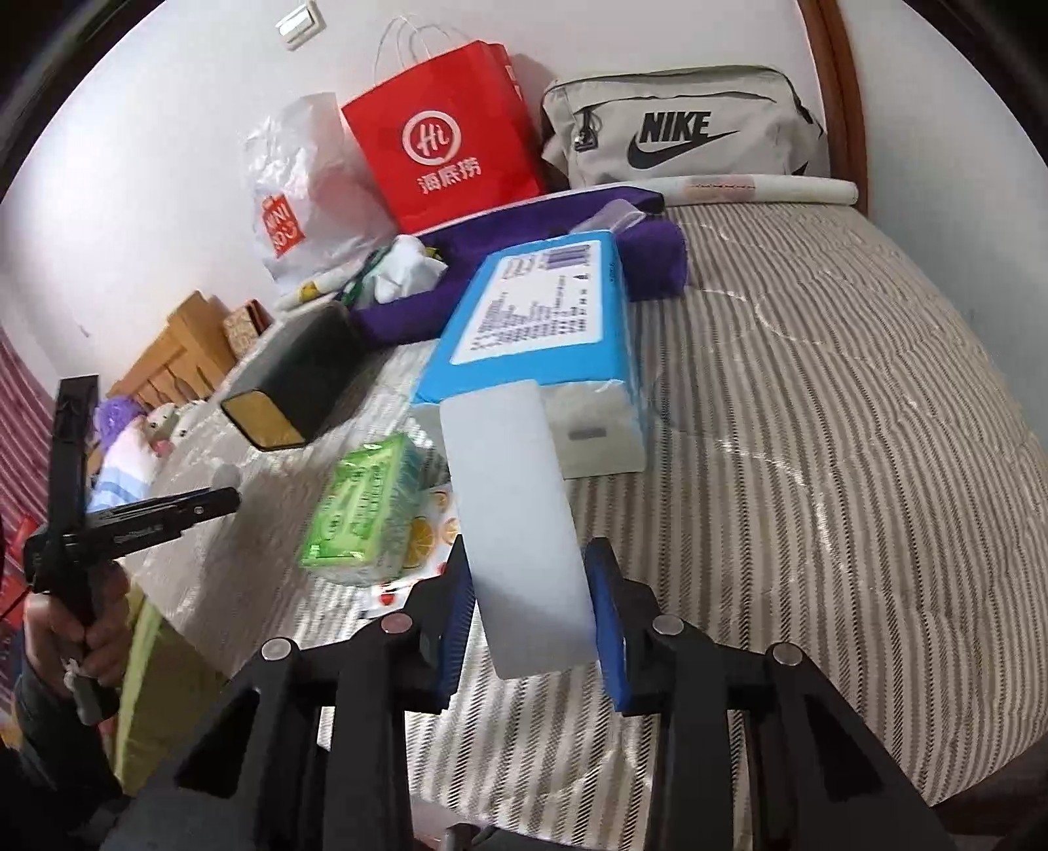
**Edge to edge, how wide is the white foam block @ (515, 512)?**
Roughly 3.0 centimetres.

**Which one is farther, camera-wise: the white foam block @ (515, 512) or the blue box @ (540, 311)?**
The blue box.

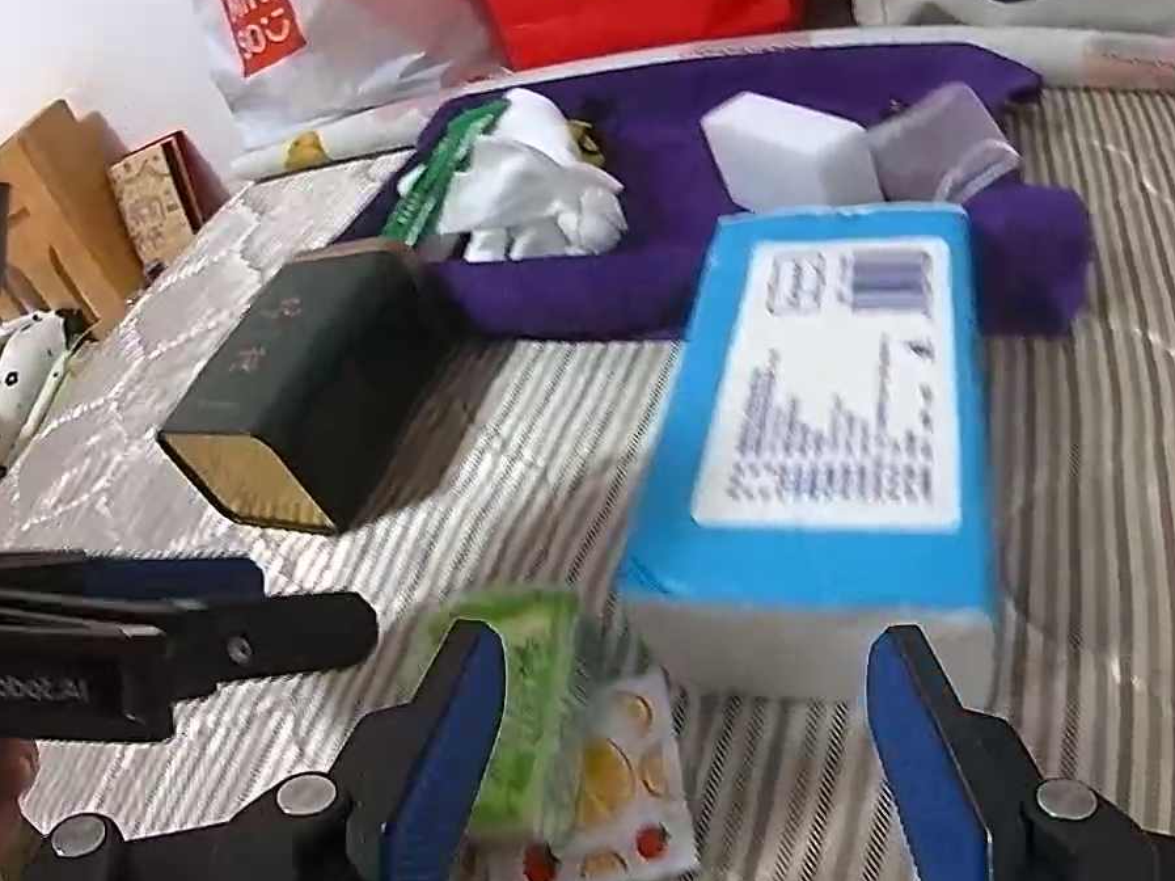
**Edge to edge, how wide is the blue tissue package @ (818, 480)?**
Roughly 8.6 centimetres.

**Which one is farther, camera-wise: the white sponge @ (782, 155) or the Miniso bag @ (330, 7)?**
The Miniso bag.

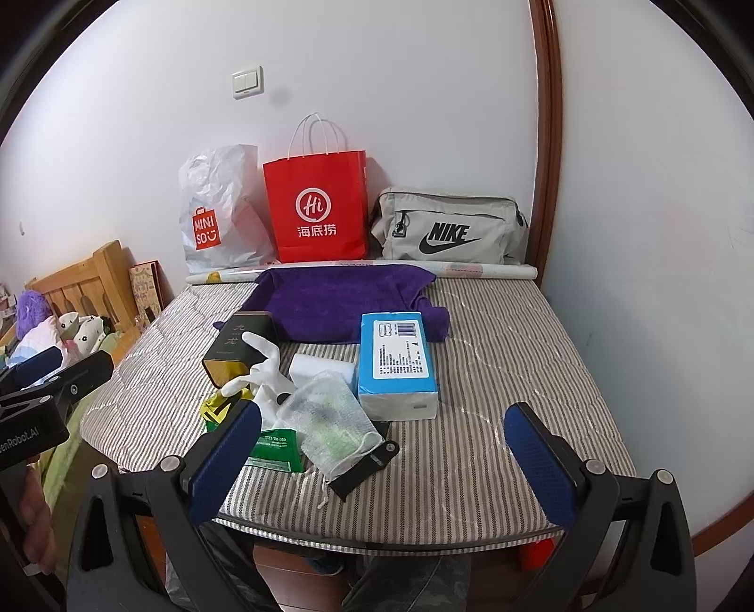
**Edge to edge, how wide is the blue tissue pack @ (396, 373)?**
Roughly 8.8 centimetres.

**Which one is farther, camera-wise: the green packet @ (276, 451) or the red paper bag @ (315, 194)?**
The red paper bag.

